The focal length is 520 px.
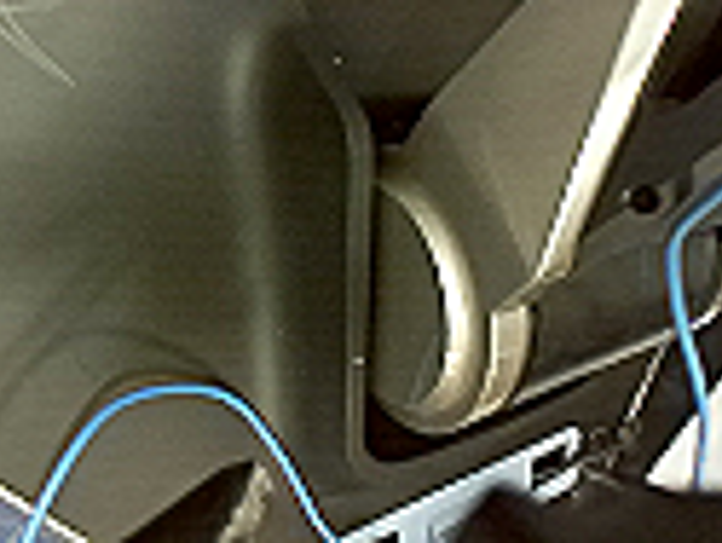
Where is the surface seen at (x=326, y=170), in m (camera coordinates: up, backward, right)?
(0.040, -0.206, -0.014)

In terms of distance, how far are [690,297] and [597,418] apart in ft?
0.637

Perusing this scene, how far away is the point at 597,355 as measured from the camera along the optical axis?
0.227m

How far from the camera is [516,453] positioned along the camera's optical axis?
364 millimetres

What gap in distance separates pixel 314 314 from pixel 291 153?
2.79 inches

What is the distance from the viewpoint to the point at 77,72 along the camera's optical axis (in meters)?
0.179

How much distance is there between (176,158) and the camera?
8.03 inches

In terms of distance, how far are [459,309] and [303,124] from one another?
0.095 metres

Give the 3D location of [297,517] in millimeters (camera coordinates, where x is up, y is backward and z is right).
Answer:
(-133, -274, -34)

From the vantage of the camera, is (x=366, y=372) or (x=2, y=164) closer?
(x=2, y=164)

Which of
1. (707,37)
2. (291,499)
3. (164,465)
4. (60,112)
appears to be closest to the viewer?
(707,37)

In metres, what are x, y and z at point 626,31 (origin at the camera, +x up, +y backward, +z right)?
(0.064, -0.144, 0.070)

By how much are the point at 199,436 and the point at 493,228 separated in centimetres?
15.9

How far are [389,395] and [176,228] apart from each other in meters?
0.119

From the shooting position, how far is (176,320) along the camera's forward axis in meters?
0.217

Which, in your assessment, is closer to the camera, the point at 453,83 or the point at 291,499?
the point at 453,83

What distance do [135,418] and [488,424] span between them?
19.9cm

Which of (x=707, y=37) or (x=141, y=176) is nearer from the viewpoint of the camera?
(x=707, y=37)

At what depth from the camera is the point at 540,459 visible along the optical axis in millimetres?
381

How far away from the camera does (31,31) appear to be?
0.555 ft

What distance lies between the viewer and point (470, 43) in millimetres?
307

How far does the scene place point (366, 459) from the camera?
0.843 feet

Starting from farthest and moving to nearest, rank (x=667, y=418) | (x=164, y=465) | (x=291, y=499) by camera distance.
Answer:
(x=667, y=418)
(x=291, y=499)
(x=164, y=465)
